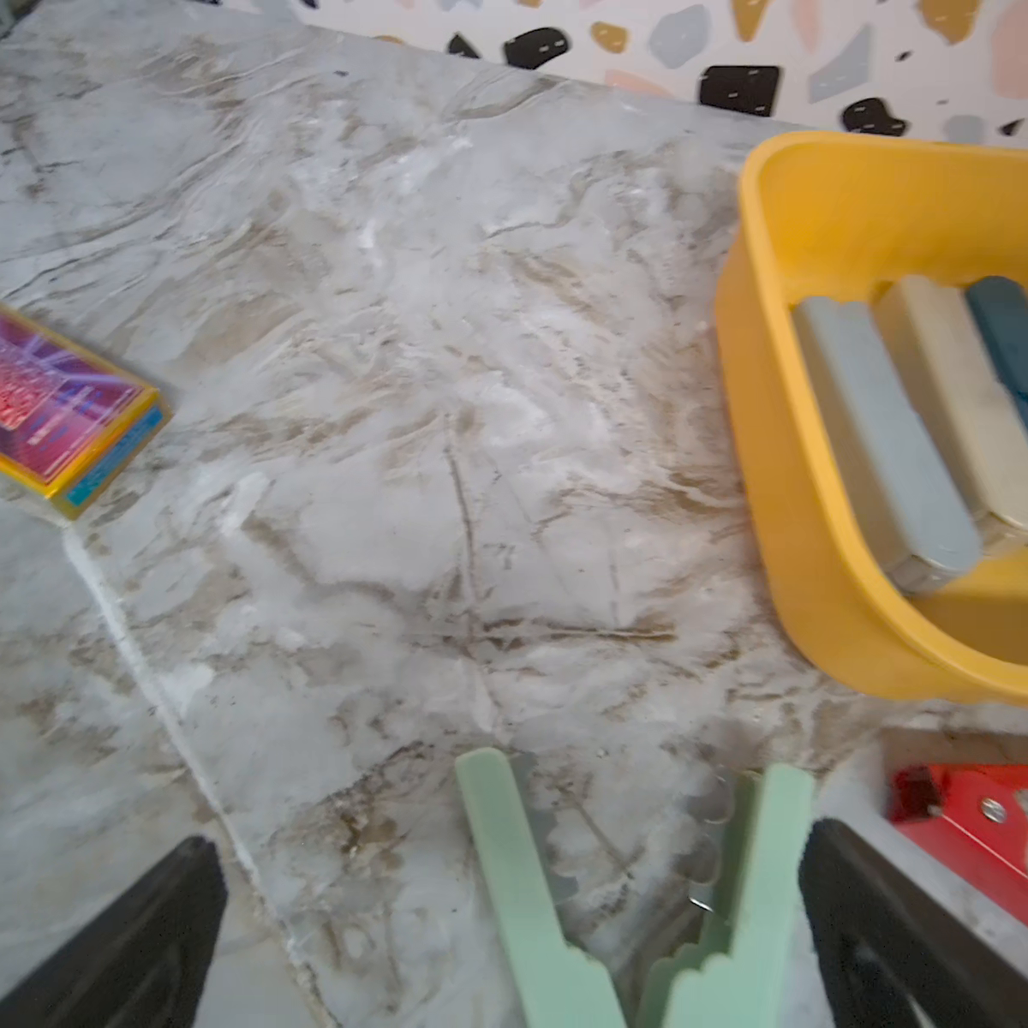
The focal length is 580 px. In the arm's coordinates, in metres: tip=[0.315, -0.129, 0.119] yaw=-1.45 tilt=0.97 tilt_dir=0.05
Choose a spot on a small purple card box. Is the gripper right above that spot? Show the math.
Small purple card box: pixel (20, 405)
Spot straight below the gripper: (464, 862)
Offset right in the picture ≈ -0.185 m
Offset up in the picture ≈ 0.151 m
Picture right, in the arm's axes = (cos(yaw), sin(yaw)) = (cos(-1.45), sin(-1.45)) = (0.121, -0.993)
Picture up, in the arm's axes = (-sin(yaw), cos(yaw)) = (0.993, 0.121)
Move = offset right · picture right + offset up · picture up = -0.185 · (0.121, -0.993) + 0.151 · (0.993, 0.121) = (0.128, 0.202) m
New position = tip + move = (0.315, -0.129) + (0.128, 0.202) = (0.443, 0.073) m
Distance to move = √(0.128² + 0.202²) = 0.239 m
Lined up (within 0.02 m)? 0.239 ≥ 0.02, so no
